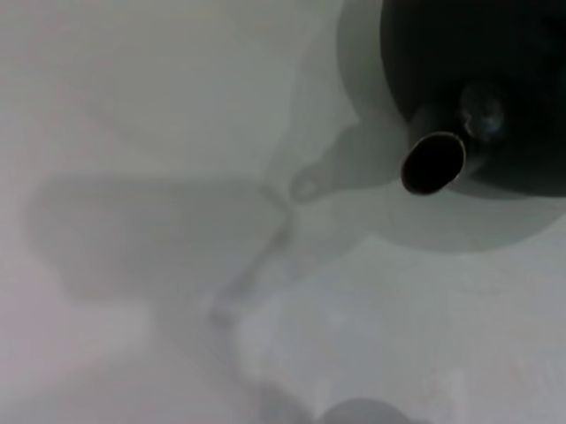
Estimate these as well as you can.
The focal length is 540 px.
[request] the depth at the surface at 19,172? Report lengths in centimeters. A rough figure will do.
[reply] 22 cm
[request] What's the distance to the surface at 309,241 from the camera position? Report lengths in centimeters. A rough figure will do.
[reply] 22 cm
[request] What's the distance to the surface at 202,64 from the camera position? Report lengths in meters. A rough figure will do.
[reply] 0.24 m
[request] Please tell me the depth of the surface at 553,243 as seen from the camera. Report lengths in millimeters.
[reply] 227 mm
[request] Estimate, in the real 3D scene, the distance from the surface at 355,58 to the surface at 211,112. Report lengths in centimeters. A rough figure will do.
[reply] 7 cm
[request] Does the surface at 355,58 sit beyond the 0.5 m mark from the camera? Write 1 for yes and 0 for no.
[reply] 0
